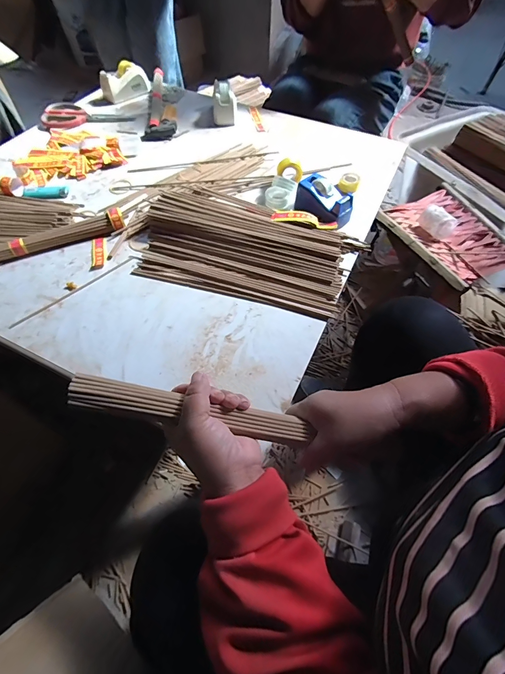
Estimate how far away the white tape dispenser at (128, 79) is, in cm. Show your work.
Opposite edges: (101, 89), (146, 74)
True span across the line of sight ≈ 12.1 cm
Apparent span = √((146 - 101)² + (89 - 74)²) = 47 px
Focal length ≈ 330 px
Distance = focal length × true span / apparent span = 330 × 12.1 / 47 = 85.0 cm
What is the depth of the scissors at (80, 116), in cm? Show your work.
Opposite edges: (41, 124), (135, 116)
True span across the line of sight ≈ 22.4 cm
Apparent span = √((135 - 41)² + (124 - 116)²) = 94 px
Distance = focal length × true span / apparent span = 330 × 22.4 / 94 = 78.6 cm
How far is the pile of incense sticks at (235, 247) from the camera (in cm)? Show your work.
Opposite edges: (146, 227), (342, 274)
True span across the line of sight ≈ 33.4 cm
Apparent span = √((342 - 146)² + (274 - 227)²) = 202 px
Distance = focal length × true span / apparent span = 330 × 33.4 / 202 = 54.6 cm
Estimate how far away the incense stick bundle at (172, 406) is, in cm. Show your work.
Opposite edges: (67, 388), (310, 433)
True span across the line of sight ≈ 22.8 cm
Apparent span = √((310 - 67)² + (433 - 388)²) = 247 px
Distance = focal length × true span / apparent span = 330 × 22.8 / 247 = 30.5 cm
